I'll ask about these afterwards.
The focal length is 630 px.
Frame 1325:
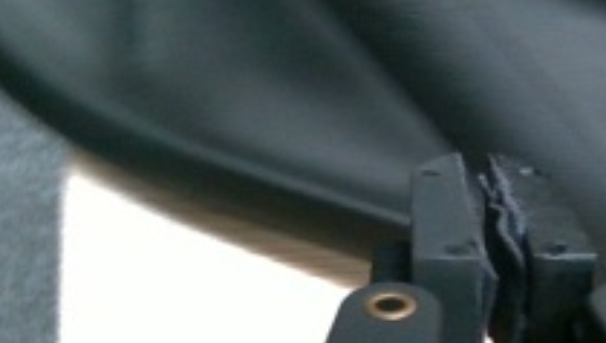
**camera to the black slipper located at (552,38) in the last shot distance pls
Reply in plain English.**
About 181 mm from the camera.

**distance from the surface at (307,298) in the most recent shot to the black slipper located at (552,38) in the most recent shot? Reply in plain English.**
They're about 106 mm apart.

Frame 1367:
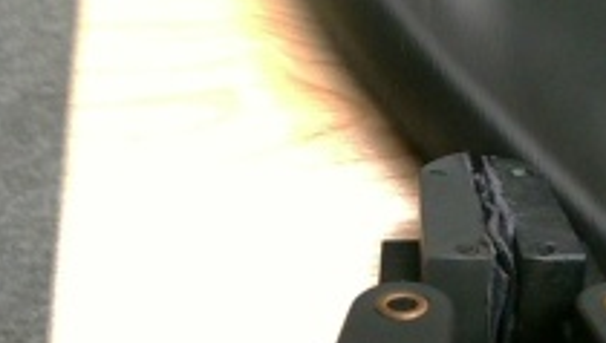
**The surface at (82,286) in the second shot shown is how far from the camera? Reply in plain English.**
It's 113 mm away.

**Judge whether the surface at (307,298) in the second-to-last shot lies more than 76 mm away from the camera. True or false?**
true

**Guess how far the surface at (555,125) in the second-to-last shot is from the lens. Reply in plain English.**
Close to 136 mm.

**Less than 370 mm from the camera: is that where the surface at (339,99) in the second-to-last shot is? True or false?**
true

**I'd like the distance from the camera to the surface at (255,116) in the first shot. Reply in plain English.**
Roughly 157 mm from the viewpoint.

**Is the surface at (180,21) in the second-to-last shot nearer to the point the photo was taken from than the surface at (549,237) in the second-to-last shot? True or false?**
false

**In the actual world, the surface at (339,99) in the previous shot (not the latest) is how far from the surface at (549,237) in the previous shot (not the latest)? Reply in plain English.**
Straight line: 92 mm.

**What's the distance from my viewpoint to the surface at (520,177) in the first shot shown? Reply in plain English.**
Around 91 mm.

